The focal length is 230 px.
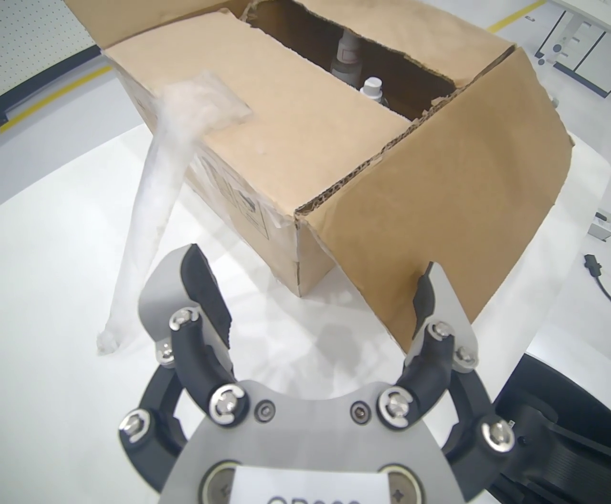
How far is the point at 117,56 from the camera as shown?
0.163 metres

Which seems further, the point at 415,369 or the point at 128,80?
the point at 128,80

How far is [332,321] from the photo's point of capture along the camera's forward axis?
0.244 m

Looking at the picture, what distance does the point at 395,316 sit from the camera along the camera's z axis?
13.6 cm

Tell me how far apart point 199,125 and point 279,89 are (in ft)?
0.205

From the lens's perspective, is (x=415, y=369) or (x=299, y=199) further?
(x=299, y=199)

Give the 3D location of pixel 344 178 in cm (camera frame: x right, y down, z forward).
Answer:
(1.9, -3.9, 12.2)

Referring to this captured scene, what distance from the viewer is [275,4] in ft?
0.768

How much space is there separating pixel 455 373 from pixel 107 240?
1.218 feet

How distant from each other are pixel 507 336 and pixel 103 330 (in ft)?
1.405

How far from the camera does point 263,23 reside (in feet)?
0.788

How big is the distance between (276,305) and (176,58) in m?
0.231

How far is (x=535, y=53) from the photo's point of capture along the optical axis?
1.734 metres

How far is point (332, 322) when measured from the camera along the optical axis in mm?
243

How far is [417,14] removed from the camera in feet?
0.717

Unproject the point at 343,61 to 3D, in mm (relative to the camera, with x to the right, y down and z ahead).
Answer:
(40, -233, 268)

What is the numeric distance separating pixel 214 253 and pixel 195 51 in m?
0.191

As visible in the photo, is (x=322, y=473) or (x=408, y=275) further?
(x=408, y=275)

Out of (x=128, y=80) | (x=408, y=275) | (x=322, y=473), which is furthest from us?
(x=128, y=80)

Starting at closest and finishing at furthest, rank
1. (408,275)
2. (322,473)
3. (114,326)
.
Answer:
(322,473) < (408,275) < (114,326)

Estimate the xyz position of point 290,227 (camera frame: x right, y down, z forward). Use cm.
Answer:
(-0.9, -1.3, 11.6)

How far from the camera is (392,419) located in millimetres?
53

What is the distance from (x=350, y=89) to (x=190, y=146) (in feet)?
0.376
